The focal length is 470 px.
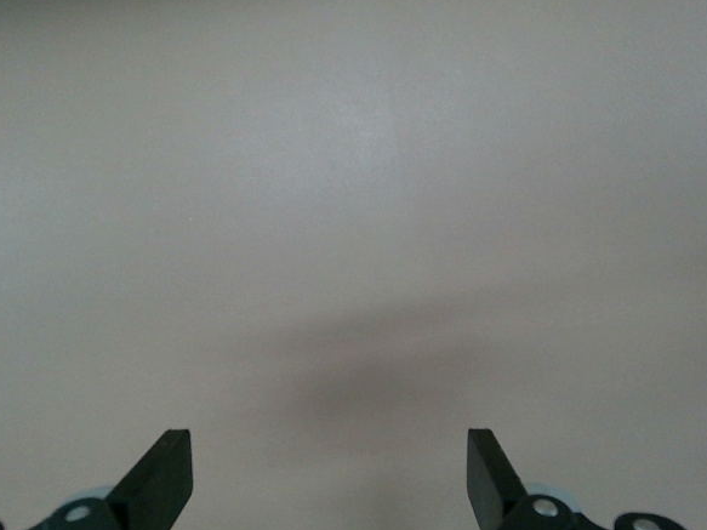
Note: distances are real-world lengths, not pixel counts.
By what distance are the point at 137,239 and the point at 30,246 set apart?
140 millimetres

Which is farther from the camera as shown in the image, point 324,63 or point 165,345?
point 165,345

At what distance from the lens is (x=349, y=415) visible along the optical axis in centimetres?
61.2

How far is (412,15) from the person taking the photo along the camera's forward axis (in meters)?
0.548

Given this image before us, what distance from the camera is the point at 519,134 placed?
0.559 meters

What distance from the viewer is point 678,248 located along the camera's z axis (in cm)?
56.8

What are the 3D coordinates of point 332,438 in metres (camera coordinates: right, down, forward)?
(-0.027, 0.227, 0.617)

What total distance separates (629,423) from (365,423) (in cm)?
34.0

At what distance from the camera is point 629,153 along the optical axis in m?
0.556

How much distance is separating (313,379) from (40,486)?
0.406 m

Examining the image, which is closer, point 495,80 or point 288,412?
point 495,80

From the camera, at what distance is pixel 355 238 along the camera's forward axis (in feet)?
1.913

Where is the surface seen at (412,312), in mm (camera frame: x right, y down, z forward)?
(75, 59, 592)

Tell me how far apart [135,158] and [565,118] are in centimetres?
52.8

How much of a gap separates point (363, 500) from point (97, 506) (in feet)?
1.907

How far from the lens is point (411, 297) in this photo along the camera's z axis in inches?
23.20

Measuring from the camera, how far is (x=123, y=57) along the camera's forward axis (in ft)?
1.863

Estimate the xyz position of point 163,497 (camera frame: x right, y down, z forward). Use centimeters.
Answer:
(-5.3, 6.5, 13.1)

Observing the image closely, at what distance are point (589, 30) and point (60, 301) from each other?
735 mm

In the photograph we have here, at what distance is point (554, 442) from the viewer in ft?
1.984

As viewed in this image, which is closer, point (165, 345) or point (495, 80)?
point (495, 80)
